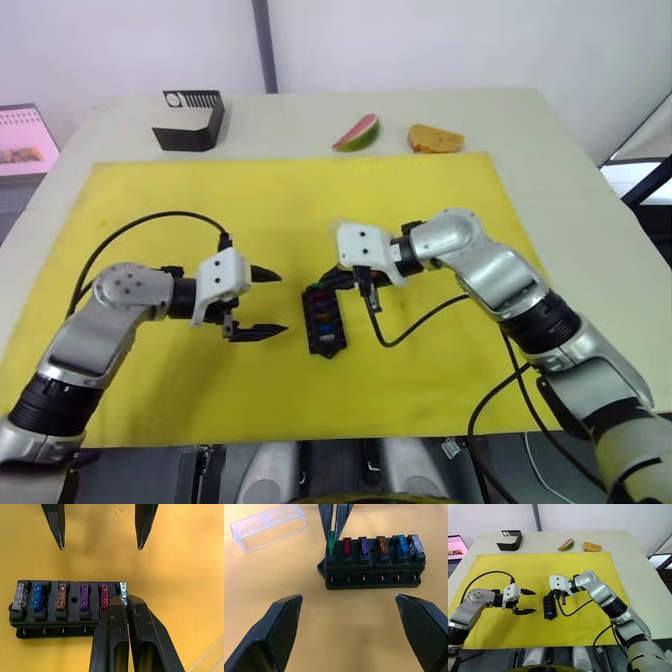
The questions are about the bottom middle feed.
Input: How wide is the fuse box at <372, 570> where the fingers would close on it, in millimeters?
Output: ~51 mm
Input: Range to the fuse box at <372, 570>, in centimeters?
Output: ~13.0 cm
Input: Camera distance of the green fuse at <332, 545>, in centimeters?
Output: ~12.7 cm
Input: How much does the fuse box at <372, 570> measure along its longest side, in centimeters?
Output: ~10.3 cm
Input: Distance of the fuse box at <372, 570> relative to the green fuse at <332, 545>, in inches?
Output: ~1.7 in
